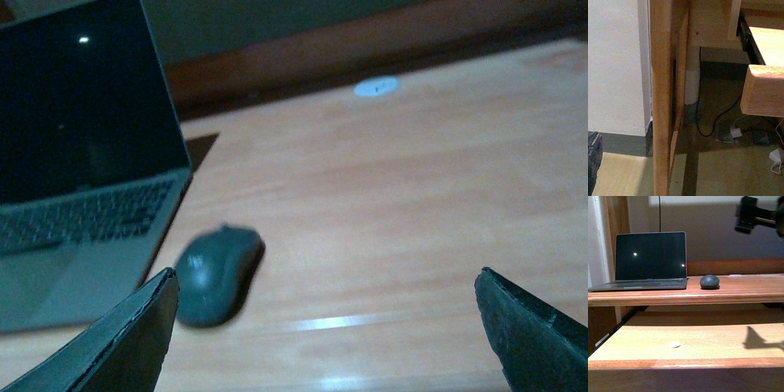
* **the white power adapter near (778, 157) depth from viewpoint:** 1029 mm
* **viewer distance to pixel (632, 48):** 766 mm
* **farther object (pixel (763, 171) | pixel (657, 168)):** pixel (763, 171)
* **depth to pixel (775, 193):** 897 mm
* **3D distance between the white power adapter near (778, 157) and pixel (759, 66):** 890 mm
* **pixel (781, 48) z distance from camera:** 325 mm
